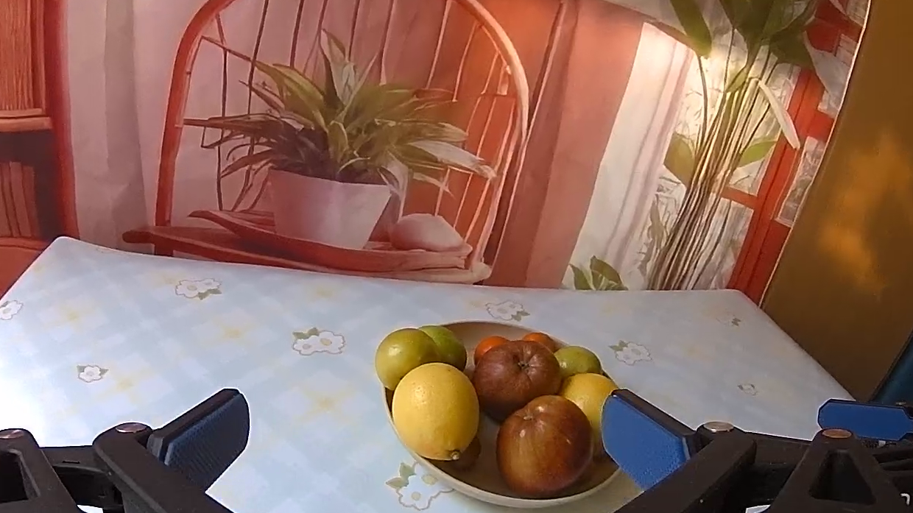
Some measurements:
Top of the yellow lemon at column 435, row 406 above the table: 0.073 meters
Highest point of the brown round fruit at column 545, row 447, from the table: 0.067 meters
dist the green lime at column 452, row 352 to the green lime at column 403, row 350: 0.056 meters
